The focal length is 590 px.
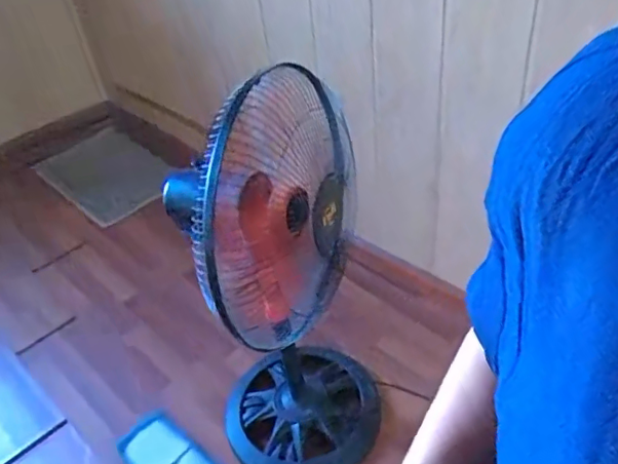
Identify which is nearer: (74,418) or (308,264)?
(308,264)

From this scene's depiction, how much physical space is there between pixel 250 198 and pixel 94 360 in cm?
102.4

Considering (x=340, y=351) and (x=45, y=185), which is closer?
(x=340, y=351)

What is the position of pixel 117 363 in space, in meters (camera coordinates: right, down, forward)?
(-0.541, 0.374, 1.661)

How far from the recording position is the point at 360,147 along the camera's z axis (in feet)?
4.458

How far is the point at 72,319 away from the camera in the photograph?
1679mm

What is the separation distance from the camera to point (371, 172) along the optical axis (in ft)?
4.506

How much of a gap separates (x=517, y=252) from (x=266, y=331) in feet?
2.706

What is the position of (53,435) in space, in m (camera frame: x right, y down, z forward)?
(-0.641, 0.513, 1.472)

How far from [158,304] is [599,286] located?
167.6cm

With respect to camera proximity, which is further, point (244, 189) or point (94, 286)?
point (94, 286)

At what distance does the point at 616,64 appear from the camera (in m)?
0.215

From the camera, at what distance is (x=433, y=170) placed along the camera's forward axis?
1.385 meters

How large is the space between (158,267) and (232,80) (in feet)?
3.181

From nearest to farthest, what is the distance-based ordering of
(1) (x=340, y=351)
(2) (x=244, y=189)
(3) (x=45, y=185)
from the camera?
(2) (x=244, y=189)
(1) (x=340, y=351)
(3) (x=45, y=185)

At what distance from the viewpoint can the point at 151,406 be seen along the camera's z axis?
5.366ft

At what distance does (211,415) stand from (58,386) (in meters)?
0.419

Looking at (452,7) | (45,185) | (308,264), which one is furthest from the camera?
(45,185)

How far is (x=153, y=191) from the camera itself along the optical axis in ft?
7.968

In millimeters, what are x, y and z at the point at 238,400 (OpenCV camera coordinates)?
(-171, 412, 1417)

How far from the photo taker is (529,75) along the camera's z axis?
1043mm

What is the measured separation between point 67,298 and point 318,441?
0.843m

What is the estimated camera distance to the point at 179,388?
168.5 cm
